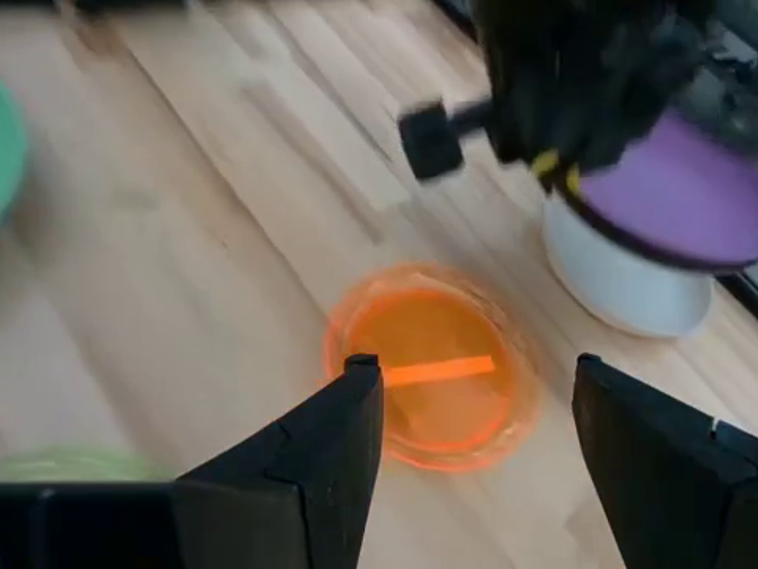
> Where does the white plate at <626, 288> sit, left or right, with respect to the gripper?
right
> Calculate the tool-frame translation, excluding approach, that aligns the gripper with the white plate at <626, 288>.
17.0 cm to the right and 11.7 cm down
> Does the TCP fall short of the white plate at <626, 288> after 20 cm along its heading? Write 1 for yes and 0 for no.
1
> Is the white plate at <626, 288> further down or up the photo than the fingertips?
up
